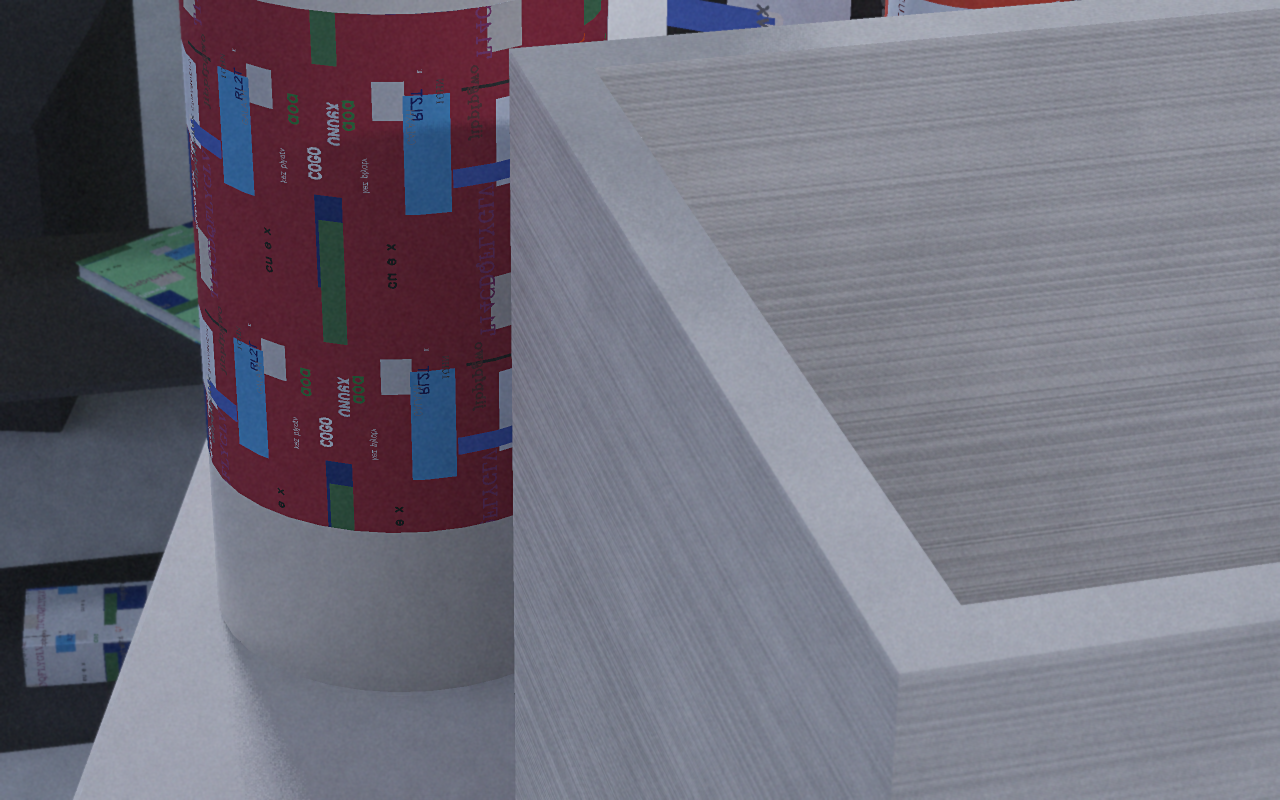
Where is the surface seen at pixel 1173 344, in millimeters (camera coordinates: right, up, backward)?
(101, 10, -550)

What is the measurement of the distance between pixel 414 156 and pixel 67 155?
6.725ft

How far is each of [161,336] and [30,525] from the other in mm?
413

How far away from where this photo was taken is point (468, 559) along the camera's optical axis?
617 millimetres

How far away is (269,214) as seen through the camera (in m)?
0.58

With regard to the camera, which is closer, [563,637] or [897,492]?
[563,637]

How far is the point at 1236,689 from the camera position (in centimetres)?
34.4

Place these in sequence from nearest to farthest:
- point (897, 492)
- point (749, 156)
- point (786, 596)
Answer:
point (786, 596)
point (749, 156)
point (897, 492)

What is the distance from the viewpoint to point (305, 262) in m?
0.58

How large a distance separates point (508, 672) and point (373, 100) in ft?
0.46

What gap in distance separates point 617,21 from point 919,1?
21.4 cm

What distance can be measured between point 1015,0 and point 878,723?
0.48 m

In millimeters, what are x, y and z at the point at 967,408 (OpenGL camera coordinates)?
(61, -2, -545)

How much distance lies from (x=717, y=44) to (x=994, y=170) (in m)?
0.06

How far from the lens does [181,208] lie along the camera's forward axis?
3009 millimetres

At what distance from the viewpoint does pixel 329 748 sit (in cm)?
61.0

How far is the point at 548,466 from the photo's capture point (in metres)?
0.51

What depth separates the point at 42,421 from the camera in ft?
8.44

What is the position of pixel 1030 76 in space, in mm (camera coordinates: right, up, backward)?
(69, 57, -516)

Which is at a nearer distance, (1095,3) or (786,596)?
(786,596)

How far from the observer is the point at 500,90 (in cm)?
57.1

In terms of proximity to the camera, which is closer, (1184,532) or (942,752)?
(942,752)

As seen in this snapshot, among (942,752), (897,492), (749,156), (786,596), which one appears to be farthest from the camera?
(897,492)
